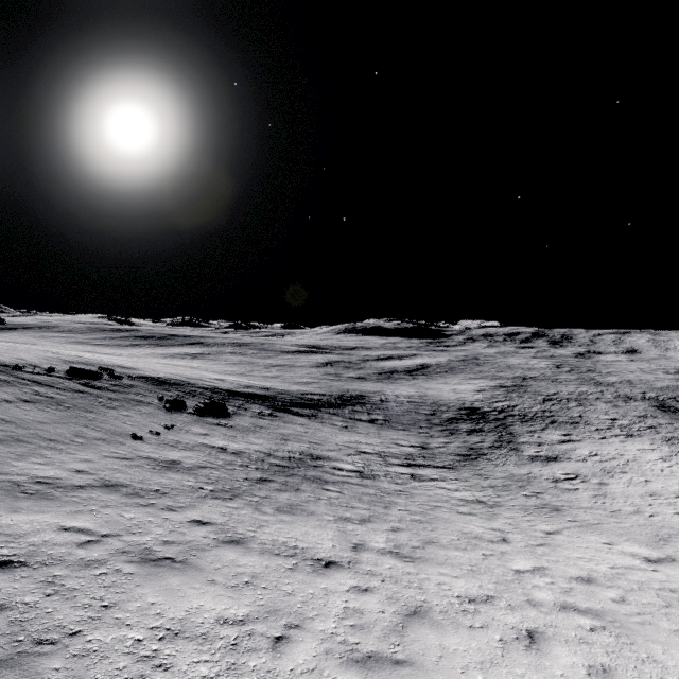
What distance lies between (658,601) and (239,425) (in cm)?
1917

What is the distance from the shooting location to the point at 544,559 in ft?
33.5

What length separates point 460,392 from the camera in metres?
48.9

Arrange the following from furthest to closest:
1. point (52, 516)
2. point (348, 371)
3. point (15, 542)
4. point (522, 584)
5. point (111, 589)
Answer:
point (348, 371) > point (522, 584) > point (52, 516) > point (15, 542) > point (111, 589)

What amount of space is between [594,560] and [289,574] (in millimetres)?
9831

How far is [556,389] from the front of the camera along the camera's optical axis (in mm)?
51406

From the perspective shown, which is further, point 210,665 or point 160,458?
point 160,458

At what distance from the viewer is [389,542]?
984 cm

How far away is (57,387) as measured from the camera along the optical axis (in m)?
18.2

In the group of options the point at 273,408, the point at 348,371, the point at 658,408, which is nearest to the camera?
the point at 273,408

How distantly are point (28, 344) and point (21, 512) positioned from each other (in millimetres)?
72203

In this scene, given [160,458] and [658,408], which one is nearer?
[160,458]

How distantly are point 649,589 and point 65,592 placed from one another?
521 inches

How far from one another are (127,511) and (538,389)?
185 ft

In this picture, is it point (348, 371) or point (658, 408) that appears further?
point (348, 371)

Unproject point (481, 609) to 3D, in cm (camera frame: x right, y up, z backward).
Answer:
(292, -557, -700)

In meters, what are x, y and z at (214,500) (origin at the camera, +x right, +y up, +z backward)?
(-3.67, -4.74, -10.01)

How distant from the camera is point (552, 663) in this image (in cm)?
568

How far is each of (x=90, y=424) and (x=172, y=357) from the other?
5504 centimetres

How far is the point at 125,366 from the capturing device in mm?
29469

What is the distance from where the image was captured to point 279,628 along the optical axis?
5.36 metres

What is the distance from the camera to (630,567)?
10.3 m

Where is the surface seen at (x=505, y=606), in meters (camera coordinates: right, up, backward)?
(3.57, -5.73, -7.30)
